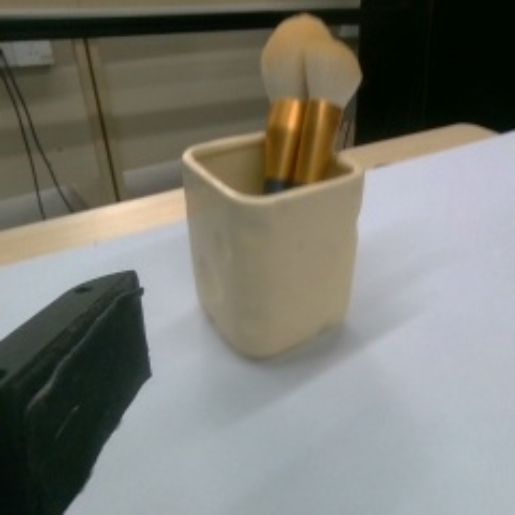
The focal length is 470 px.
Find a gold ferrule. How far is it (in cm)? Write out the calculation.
Location: (286, 114)
Edge pixels: (275, 181), (288, 100)
Size in the image = √((288 − 275)² + (181 − 100)²) = 82 px
Physical size ≈ 4.6 cm
Distance from the camera = focal length × physical size / size in the image = 470 × 4.6 / 82 = 26.4 cm
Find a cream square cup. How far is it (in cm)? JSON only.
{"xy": [273, 241], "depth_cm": 22.7}
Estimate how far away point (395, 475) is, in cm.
22.2
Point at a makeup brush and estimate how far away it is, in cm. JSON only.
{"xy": [333, 65], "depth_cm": 24.8}
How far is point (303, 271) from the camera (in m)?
0.25
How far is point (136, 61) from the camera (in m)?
1.34
